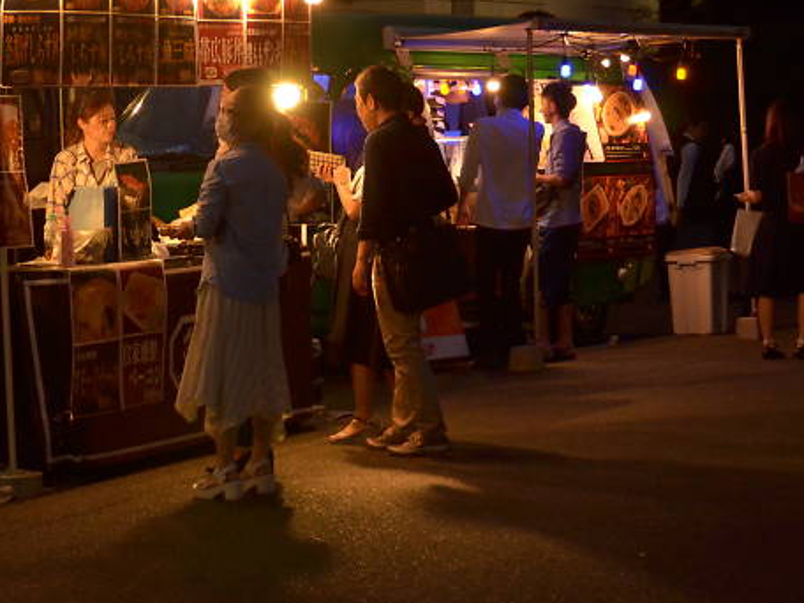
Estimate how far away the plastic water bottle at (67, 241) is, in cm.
934.4
